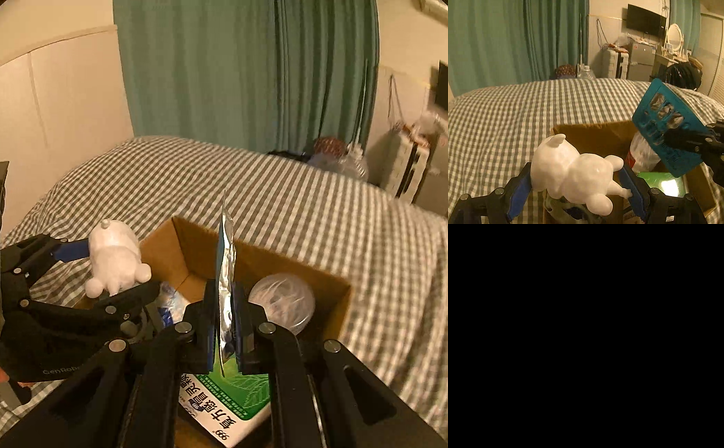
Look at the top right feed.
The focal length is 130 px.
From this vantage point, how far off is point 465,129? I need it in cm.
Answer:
23.9
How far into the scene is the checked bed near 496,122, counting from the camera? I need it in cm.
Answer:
28.8
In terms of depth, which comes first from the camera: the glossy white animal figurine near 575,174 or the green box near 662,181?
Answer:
glossy white animal figurine
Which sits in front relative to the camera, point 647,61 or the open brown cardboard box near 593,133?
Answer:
open brown cardboard box near 593,133
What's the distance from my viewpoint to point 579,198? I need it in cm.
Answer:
7.9
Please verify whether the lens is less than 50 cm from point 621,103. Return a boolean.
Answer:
true
